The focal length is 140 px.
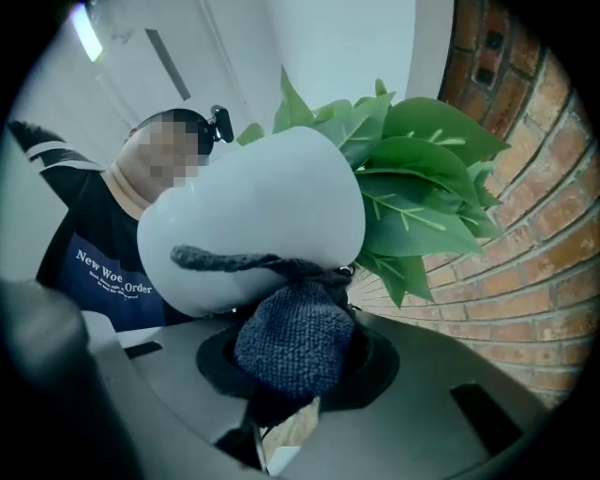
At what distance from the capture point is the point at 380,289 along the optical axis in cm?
79.8

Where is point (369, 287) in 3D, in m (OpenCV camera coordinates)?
(0.539, 0.373, 0.964)

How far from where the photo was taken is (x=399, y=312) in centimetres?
59.6

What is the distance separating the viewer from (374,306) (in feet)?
3.07

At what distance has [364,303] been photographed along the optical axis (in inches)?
46.24

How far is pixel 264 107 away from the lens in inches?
52.00

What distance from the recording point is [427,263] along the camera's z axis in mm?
380

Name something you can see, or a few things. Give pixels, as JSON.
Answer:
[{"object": "bunched dark knitted cloth", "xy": [295, 337]}]

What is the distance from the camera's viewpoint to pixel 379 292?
820 millimetres

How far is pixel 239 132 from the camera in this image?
155.0cm
